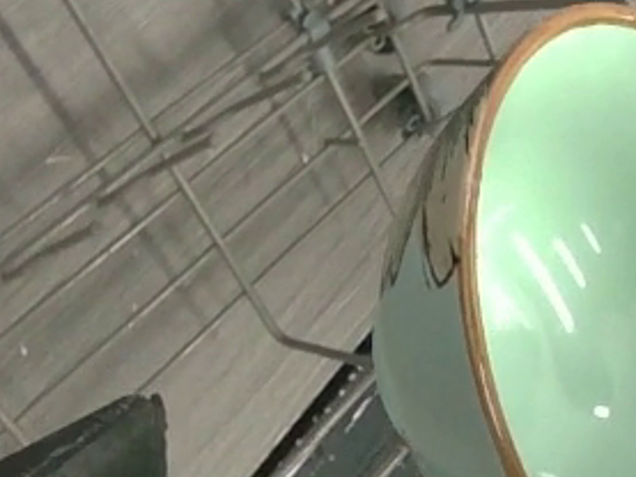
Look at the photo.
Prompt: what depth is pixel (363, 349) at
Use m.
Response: 0.532 m

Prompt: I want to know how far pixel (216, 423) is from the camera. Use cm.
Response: 47.4 cm

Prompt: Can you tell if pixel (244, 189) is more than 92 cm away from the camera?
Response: No

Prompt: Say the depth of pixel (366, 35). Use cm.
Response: 50.9 cm

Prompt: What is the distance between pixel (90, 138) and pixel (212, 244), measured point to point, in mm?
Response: 73 mm

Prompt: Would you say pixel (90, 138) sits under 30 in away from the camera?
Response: Yes

